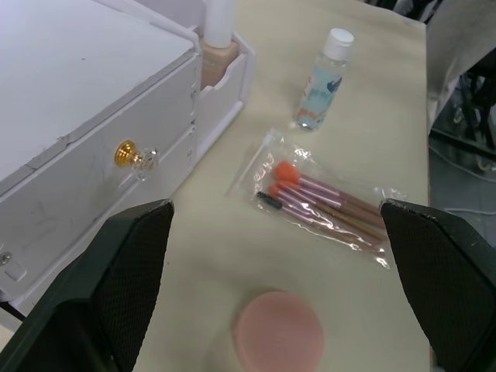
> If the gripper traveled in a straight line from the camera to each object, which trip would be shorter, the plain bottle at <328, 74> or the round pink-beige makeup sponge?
the round pink-beige makeup sponge
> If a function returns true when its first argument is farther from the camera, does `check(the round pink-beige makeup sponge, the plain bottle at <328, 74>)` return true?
no
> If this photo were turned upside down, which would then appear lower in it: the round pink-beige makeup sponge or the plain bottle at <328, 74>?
the plain bottle
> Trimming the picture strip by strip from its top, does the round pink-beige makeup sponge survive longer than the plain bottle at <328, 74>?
yes
